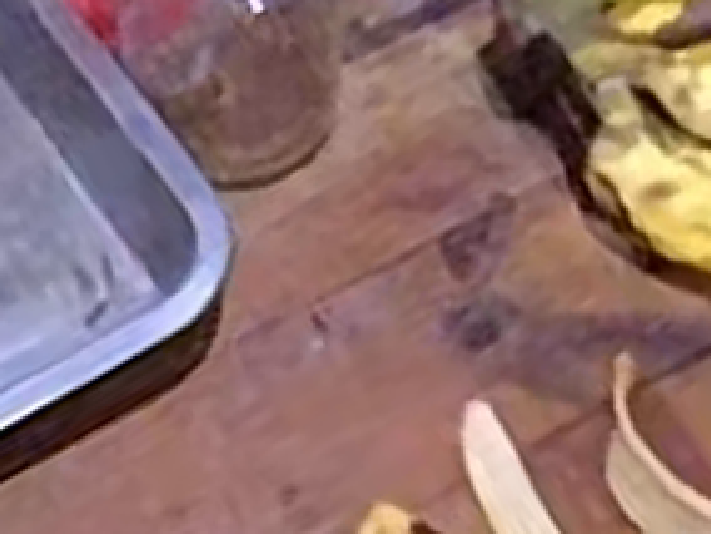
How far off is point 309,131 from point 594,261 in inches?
4.61

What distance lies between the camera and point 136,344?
65.4 centimetres

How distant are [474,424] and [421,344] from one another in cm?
3.6

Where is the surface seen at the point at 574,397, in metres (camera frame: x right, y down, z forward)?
(0.075, 0.045, 0.683)

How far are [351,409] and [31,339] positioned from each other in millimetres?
115

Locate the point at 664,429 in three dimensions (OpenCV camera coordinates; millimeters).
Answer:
(103, 54, 666)

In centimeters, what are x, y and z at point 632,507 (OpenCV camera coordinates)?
(9.1, 8.0, 65.8)

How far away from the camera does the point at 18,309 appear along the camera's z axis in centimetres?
67.3

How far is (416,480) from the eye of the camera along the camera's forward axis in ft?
2.161

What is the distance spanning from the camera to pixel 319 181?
728mm

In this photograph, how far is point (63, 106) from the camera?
717 millimetres

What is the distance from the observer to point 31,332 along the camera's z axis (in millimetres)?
669

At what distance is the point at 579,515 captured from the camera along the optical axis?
0.657m

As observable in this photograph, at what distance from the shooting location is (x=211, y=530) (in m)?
0.644

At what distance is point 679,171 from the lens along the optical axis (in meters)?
0.690

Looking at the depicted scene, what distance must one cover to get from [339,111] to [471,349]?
115 mm

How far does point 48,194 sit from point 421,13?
17.5 centimetres
